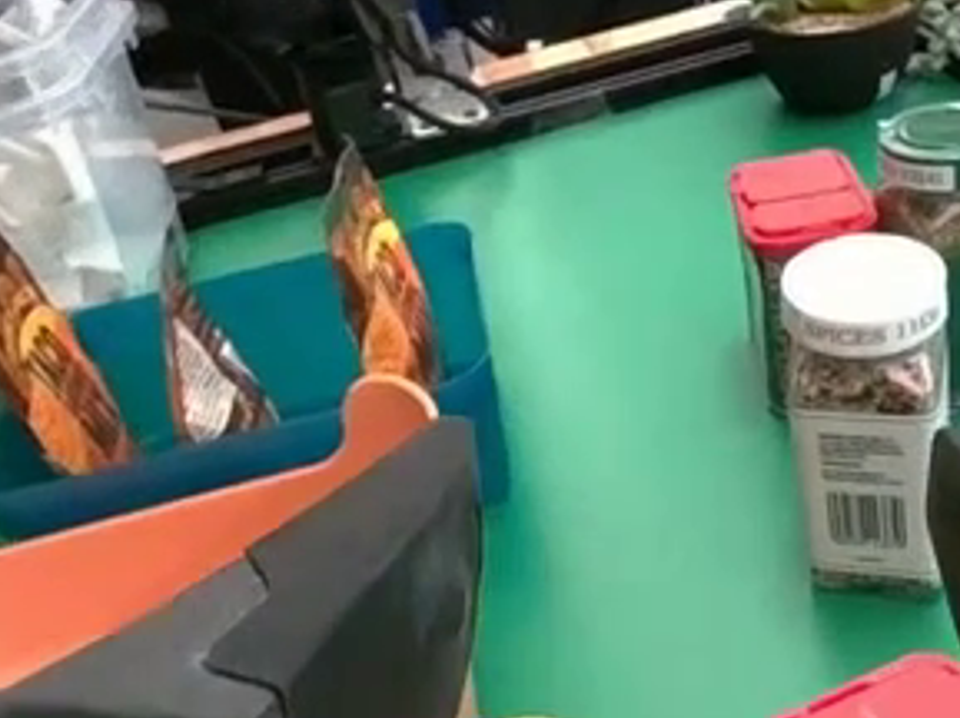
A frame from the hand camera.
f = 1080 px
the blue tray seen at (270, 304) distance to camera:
47.1 cm
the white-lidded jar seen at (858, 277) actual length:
10.9 cm
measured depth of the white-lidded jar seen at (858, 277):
29.7 cm
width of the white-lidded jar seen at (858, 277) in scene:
4.3 cm
